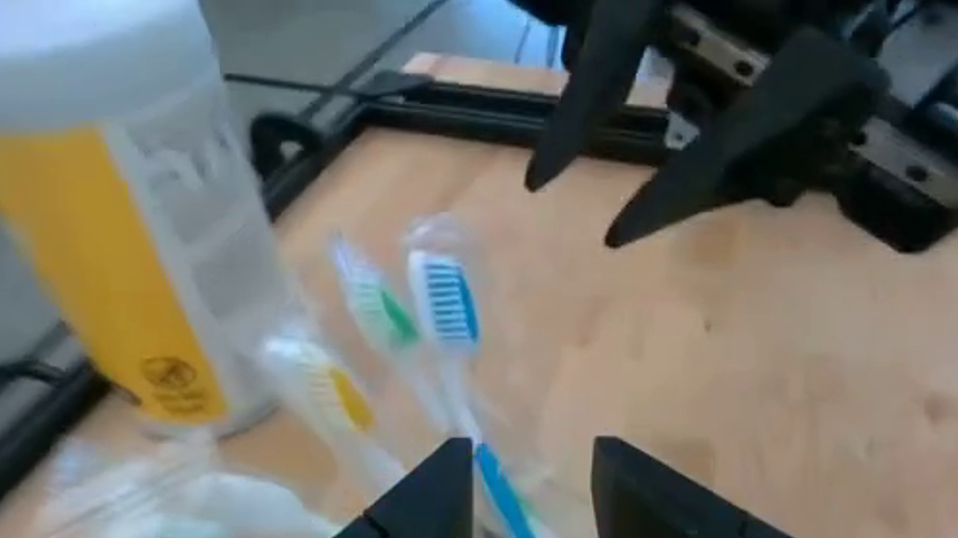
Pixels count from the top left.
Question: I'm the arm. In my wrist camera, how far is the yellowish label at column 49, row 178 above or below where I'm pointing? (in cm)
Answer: Up 3.7 cm

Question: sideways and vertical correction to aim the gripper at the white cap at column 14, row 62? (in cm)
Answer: Left 16.1 cm and up 7.5 cm

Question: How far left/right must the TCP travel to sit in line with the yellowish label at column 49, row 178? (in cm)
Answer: Left 16.7 cm

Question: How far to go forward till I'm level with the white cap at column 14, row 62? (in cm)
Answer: 12.5 cm

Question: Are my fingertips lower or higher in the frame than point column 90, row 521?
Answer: Higher

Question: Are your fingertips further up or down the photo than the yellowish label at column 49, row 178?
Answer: Down

